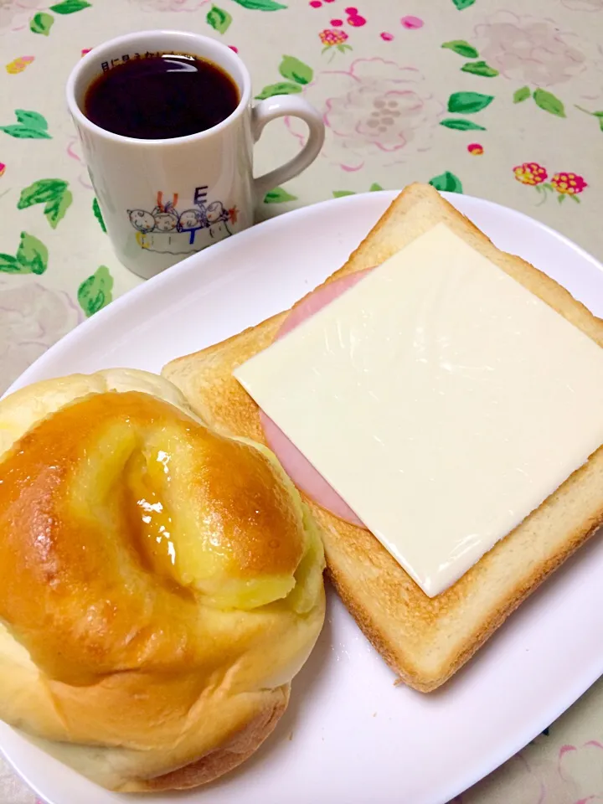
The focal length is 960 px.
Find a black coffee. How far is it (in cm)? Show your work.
Location: (161, 97)
Opposite edges: (84, 102), (238, 92)
Size in the image = √((238 - 84)² + (102 - 92)²) = 154 px
Real size ≈ 5.9 cm
Distance = focal length · real size / size in the image = 960 · 5.9 / 154 = 36.8 cm
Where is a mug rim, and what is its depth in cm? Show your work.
Location: (137, 40)
Opposite edges: (67, 90), (249, 82)
Size in the image = √((249 - 67)² + (90 - 82)²) = 182 px
Real size ≈ 6.8 cm
Distance = focal length · real size / size in the image = 960 · 6.8 / 182 = 35.9 cm
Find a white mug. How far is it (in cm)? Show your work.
Location: (180, 169)
Opposite edges: (117, 255), (243, 64)
Size in the image = √((243 - 117)² + (255 - 64)²) = 229 px
Real size ≈ 8.8 cm
Distance = focal length · real size / size in the image = 960 · 8.8 / 229 = 36.9 cm
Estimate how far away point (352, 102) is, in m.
0.494
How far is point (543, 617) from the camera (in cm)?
34.7
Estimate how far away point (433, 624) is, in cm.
34.3
